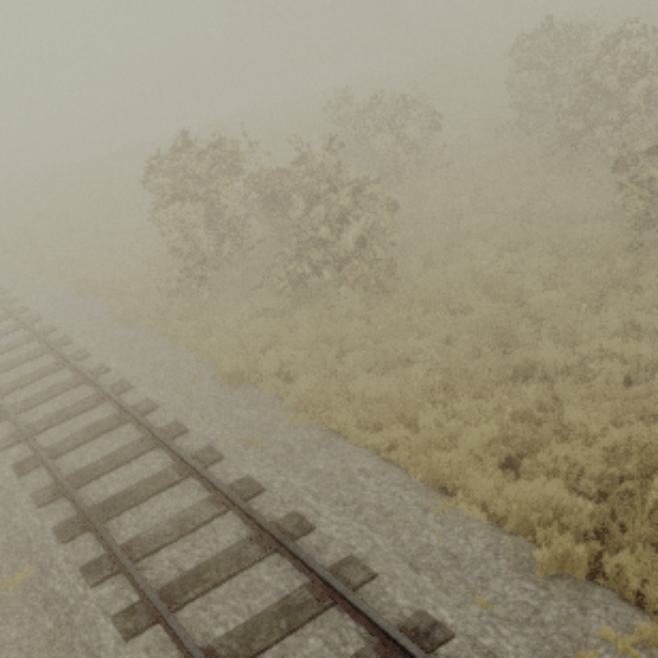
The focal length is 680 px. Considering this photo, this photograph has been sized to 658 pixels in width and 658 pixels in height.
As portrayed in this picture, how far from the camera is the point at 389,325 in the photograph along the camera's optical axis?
41.5 feet

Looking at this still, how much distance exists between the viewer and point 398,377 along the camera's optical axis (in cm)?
1149

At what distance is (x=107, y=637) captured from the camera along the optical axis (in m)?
6.48

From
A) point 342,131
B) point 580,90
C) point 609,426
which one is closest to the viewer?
point 609,426

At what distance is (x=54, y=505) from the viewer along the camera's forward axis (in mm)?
8737

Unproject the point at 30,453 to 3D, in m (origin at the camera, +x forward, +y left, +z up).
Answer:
(10.05, 4.70, -1.92)

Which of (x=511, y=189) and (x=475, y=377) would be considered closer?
(x=475, y=377)

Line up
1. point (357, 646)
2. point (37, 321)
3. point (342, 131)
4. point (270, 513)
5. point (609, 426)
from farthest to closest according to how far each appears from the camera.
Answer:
point (342, 131)
point (37, 321)
point (609, 426)
point (270, 513)
point (357, 646)

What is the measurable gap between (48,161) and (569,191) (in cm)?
3353

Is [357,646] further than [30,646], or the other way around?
[30,646]

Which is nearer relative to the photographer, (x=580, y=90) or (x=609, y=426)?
(x=609, y=426)

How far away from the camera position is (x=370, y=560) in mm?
7158

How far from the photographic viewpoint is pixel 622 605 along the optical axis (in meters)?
6.62

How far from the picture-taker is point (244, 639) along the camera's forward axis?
20.5ft

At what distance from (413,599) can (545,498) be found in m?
2.62

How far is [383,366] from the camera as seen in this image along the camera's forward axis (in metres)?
11.7

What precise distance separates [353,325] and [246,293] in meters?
3.73

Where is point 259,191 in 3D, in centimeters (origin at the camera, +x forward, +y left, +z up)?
(1567, 161, 289)

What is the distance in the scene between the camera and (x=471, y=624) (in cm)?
630

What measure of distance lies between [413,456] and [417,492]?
858 mm
